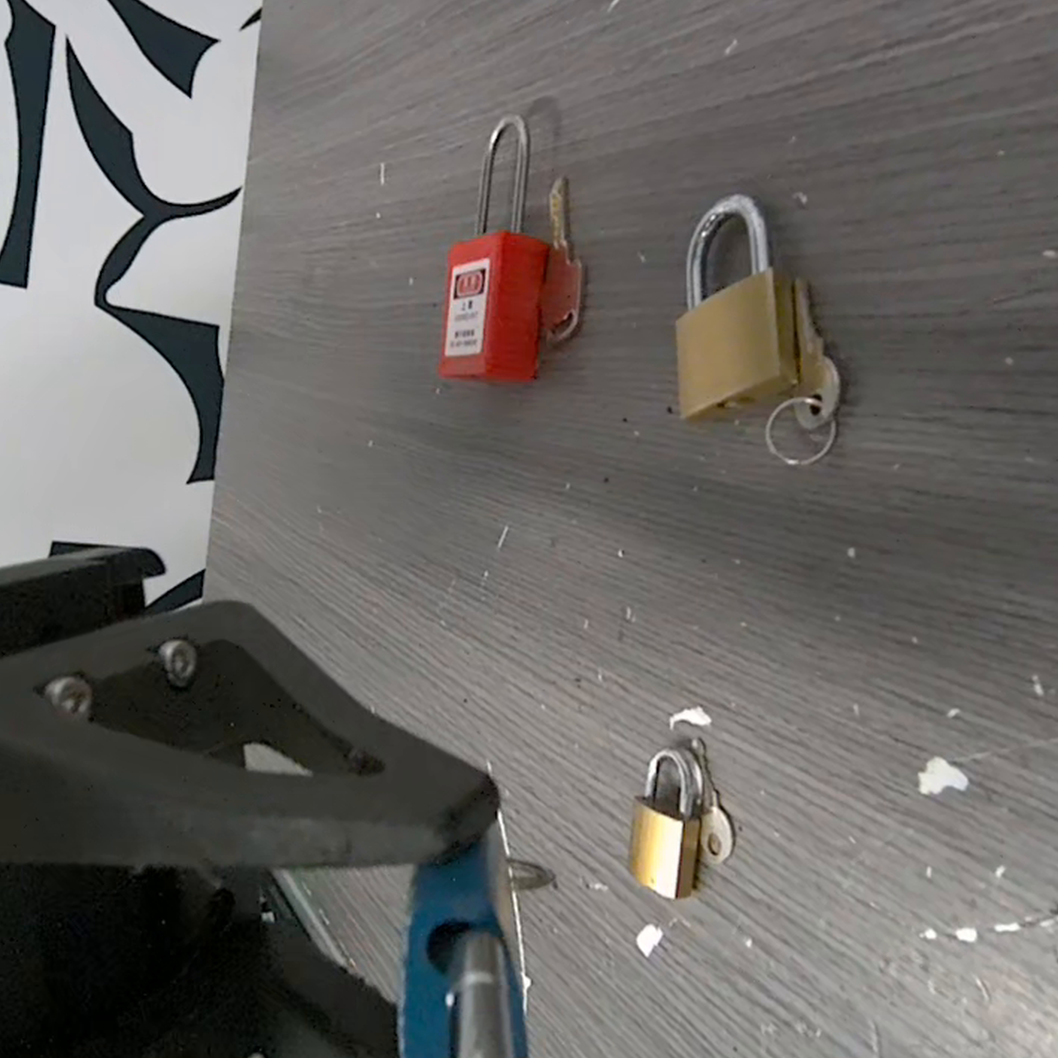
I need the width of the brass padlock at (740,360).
1.1 in.

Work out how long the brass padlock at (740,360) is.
2.2 in.

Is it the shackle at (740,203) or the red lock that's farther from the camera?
The red lock.

